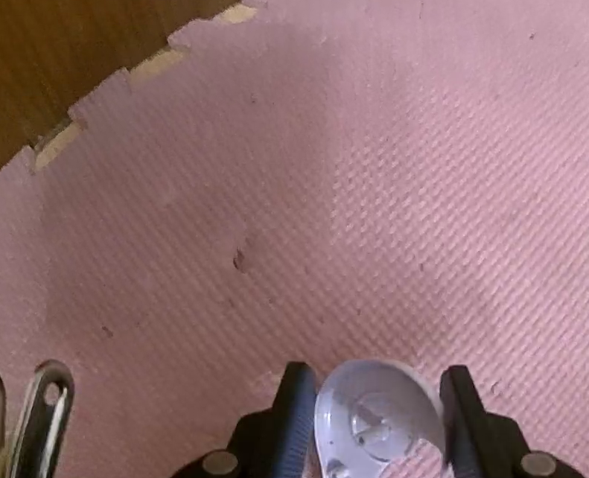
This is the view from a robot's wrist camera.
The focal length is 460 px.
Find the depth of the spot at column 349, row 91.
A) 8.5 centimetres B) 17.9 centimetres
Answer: B)
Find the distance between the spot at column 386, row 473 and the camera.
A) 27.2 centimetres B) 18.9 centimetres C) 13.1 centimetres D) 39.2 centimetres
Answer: C)
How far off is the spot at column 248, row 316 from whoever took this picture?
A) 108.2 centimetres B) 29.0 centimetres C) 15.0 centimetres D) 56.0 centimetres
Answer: C)
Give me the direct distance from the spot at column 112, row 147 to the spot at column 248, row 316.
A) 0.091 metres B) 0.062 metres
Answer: A)
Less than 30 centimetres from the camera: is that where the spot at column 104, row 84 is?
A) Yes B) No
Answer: A)
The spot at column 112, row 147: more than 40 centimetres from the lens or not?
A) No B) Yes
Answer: A)
